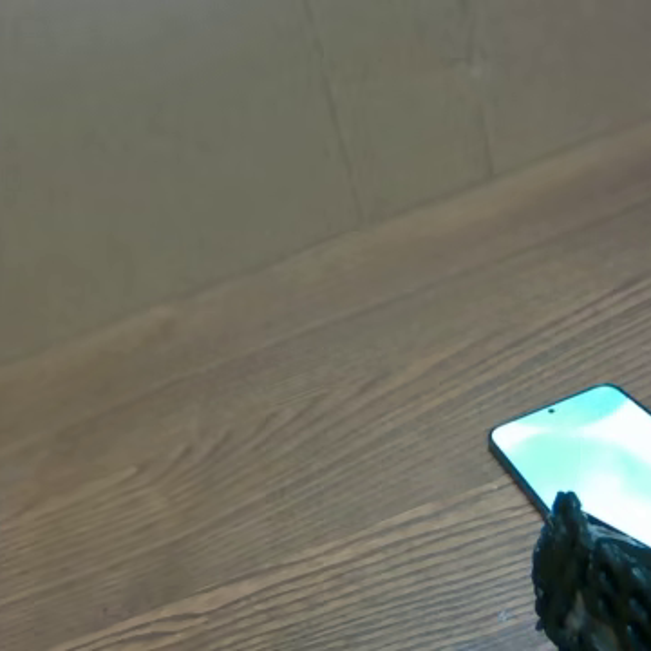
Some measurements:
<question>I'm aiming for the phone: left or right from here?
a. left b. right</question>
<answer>b</answer>
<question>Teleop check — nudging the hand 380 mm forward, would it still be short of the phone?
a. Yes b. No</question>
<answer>b</answer>
